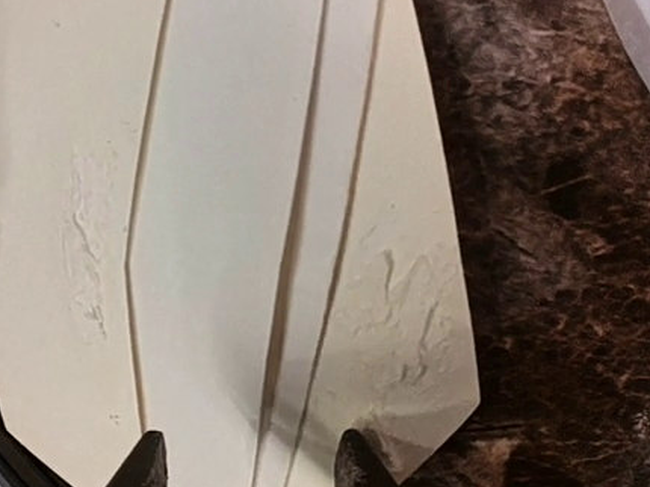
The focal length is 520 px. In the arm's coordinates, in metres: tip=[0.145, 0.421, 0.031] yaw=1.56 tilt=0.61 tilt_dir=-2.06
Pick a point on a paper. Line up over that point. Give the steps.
Paper: at (235, 83)
Where the gripper would land: (287, 416)
Error right in the image: about -0.013 m
Error up in the image: about 0.071 m
Image right, in the arm's axes = (cos(yaw), sin(yaw)) = (cos(1.56), sin(1.56)) = (0.011, 1.000)
Image up, in the arm's axes = (-sin(yaw), cos(yaw)) = (-1.000, 0.011)
Move = error right * image right + error up * image up = -0.013 * (0.011, 1.000) + 0.071 * (-1.000, 0.011) = (-0.071, -0.012) m
Goal = tip + move = (0.145, 0.421) + (-0.071, -0.012) = (0.074, 0.409) m
Distance to move = sqrt((-0.071)^2 + (-0.012)^2) = 0.072 m
Lined up before moving (within 0.02 m)? 0.072 >= 0.02, so no
